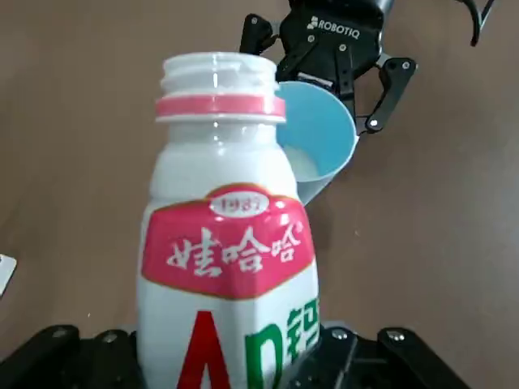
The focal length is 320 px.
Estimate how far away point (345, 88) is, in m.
0.23
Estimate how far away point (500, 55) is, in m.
0.37
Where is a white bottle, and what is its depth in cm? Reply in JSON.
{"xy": [228, 300], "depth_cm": 7.5}
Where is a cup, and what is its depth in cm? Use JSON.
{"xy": [318, 138], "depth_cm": 24.5}
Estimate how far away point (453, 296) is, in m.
0.25
